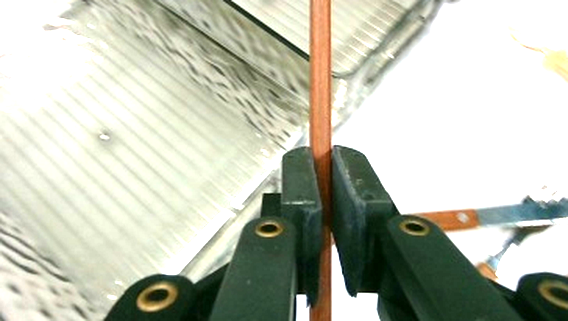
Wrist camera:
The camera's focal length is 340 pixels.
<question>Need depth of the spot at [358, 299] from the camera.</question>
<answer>20.5 cm.</answer>
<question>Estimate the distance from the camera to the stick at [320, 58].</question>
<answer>9.1 cm.</answer>
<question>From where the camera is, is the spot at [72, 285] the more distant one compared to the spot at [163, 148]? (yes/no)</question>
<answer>No.</answer>
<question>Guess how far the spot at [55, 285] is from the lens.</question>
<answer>19.3 cm.</answer>
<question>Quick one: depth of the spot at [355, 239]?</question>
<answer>7.5 cm.</answer>
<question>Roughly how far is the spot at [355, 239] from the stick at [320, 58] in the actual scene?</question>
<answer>4.8 cm.</answer>
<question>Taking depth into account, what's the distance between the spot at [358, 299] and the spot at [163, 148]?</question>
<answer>16.4 cm.</answer>
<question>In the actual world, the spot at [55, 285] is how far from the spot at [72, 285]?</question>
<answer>1.5 cm.</answer>
